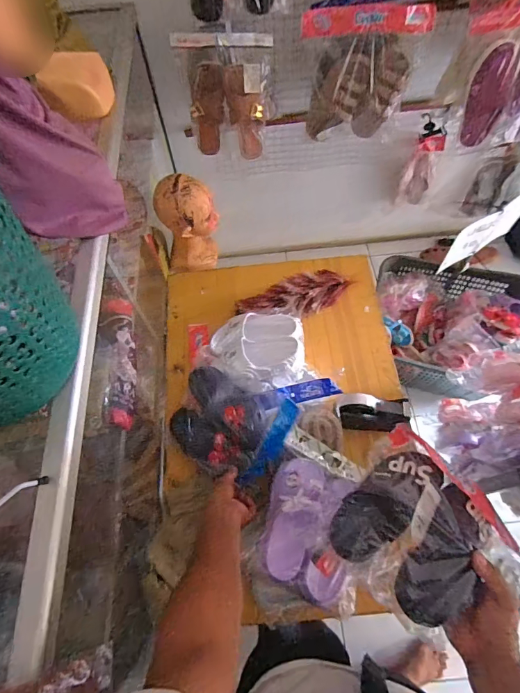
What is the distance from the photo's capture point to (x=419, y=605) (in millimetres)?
492

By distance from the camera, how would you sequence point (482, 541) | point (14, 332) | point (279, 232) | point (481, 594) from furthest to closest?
point (279, 232)
point (482, 541)
point (481, 594)
point (14, 332)

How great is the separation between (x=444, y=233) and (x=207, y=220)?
1.268 meters

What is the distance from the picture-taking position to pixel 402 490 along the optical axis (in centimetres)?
52.6

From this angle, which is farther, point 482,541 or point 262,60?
point 262,60

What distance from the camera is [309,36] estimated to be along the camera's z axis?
3.272 ft

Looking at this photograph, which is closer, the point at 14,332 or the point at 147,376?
the point at 14,332

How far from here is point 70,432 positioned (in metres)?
0.489

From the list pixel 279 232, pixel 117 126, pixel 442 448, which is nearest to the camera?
pixel 117 126

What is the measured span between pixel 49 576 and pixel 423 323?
144.7cm

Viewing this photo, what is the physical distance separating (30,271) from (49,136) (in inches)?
10.04

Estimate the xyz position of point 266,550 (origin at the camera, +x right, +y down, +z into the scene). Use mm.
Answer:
(11, 355, 673)

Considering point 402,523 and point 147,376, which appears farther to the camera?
point 147,376

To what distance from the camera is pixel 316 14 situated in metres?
0.960

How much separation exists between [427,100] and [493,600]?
138.5 centimetres

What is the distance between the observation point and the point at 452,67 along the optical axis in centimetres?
114.4

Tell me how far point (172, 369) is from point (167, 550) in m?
0.435

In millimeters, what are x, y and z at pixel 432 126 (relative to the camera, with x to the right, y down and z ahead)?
(632, -804, 1418)

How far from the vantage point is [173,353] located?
102.1 centimetres

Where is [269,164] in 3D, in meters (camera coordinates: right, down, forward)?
(0.037, -0.722, 1.539)

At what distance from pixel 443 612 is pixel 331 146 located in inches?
62.22

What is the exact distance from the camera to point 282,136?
1.455 meters

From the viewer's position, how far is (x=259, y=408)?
2.540 ft
